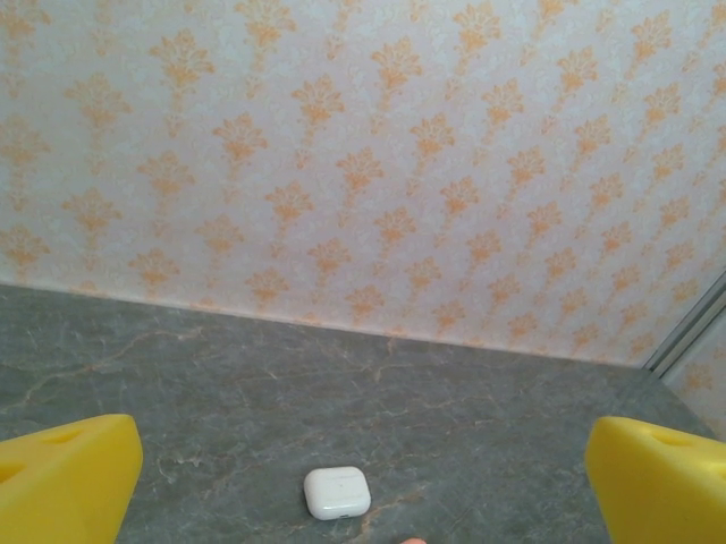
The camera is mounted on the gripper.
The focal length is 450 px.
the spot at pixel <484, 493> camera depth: 47.3 cm
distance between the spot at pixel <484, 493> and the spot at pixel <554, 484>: 10.4 cm
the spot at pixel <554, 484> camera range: 51.6 cm
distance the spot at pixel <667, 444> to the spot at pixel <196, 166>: 51.0 cm
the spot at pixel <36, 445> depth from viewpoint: 7.6 cm
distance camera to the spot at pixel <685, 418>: 73.4 cm
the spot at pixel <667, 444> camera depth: 7.6 cm
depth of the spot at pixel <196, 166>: 50.2 cm
